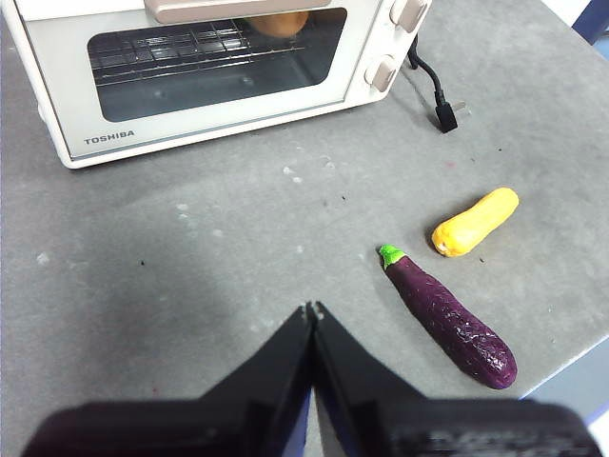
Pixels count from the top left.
The point at (x=105, y=240) closer than 20 in to the lens? (Y/N)
Answer: Y
What's the camera's distance to the point at (x=245, y=367)?
Answer: 3.5 in
Does the point at (x=341, y=387) lie farther from the camera than the point at (x=418, y=371)? (Y/N)
Answer: N
whats closer to the camera the point at (x=500, y=79) or the point at (x=49, y=403)
Answer: the point at (x=49, y=403)
What's the depth of the point at (x=187, y=115) in this frame?
Answer: 15.9 in
Distance of the point at (x=500, y=79) relative to the point at (x=187, y=115)?
Answer: 19.3 in
I'm wondering how far the point at (x=245, y=367) is from the point at (x=341, y=387).
Answer: 0.8 in
